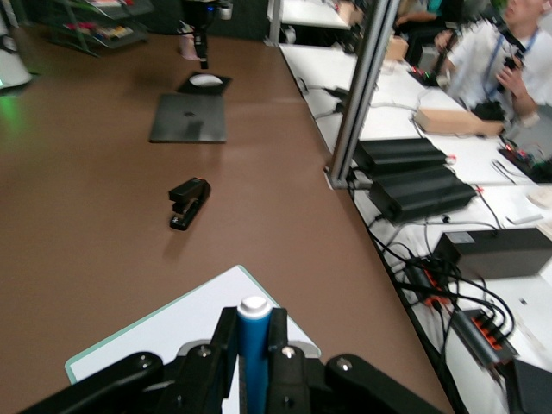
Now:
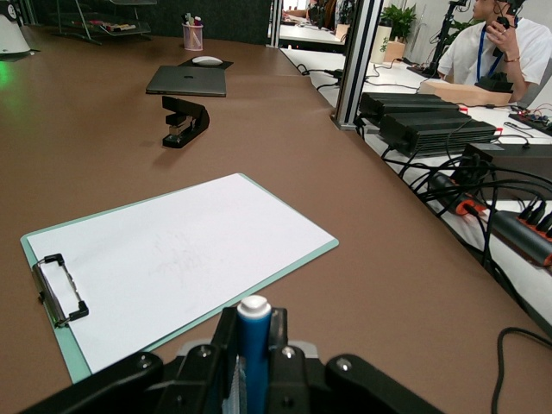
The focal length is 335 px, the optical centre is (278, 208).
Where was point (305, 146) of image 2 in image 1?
[299, 218]
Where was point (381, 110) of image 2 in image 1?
[373, 166]
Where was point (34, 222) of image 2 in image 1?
[72, 343]
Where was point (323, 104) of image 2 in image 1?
[318, 148]
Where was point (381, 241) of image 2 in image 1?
[356, 349]
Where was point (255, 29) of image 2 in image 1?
[254, 23]
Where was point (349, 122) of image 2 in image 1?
[342, 180]
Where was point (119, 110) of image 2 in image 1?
[126, 174]
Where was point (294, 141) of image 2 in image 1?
[289, 212]
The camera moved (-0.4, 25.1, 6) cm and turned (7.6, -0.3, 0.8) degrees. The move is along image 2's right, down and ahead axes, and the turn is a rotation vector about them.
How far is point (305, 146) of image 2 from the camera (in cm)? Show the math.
In image 1: (299, 218)
Lens distortion: small
Without the rotation = (299, 218) rotated by (-7.6, 0.3, -0.8) degrees = (301, 263)
Parallax in y = 263 − 146 = 117 px
Pixels from centre = 263 − 208 = 55 px
Depth = (focal length × move down − pixels from centre × move ahead) / parallax = (335 × 25.1 − 55 × 6) / 117 = (8408.5 − 330) / 117 = 8078.5 / 117 = 69.0 cm
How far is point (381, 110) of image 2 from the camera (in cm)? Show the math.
In image 1: (373, 166)
Lens distortion: small
Without the rotation = (373, 166) rotated by (-7.6, 0.3, -0.8) degrees = (374, 209)
Parallax in y = 209 − 110 = 99 px
Pixels from centre = 209 − 208 = 1 px
Depth = (focal length × move down − pixels from centre × move ahead) / parallax = (335 × 25.1 − 1 × 6) / 99 = (8408.5 − 6) / 99 = 8402.5 / 99 = 84.9 cm
